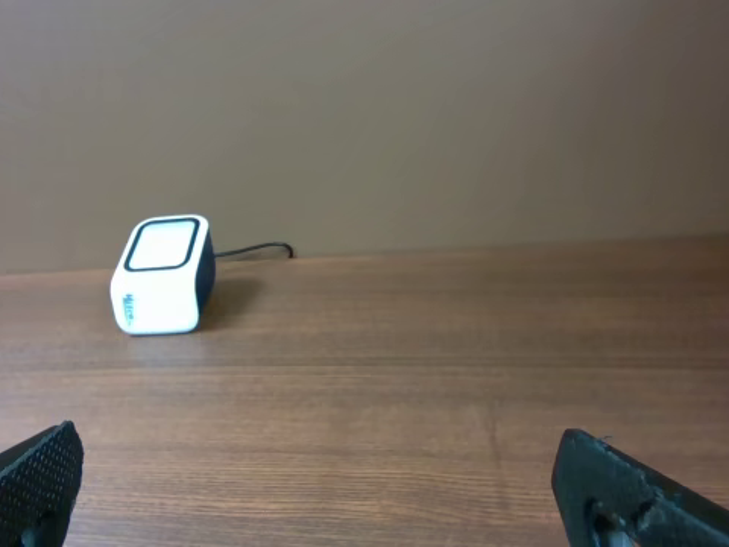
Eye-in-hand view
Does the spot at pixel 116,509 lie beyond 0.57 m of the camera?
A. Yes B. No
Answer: B. No
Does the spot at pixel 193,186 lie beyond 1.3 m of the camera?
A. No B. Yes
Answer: A. No
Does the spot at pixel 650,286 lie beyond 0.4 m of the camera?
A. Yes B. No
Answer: A. Yes
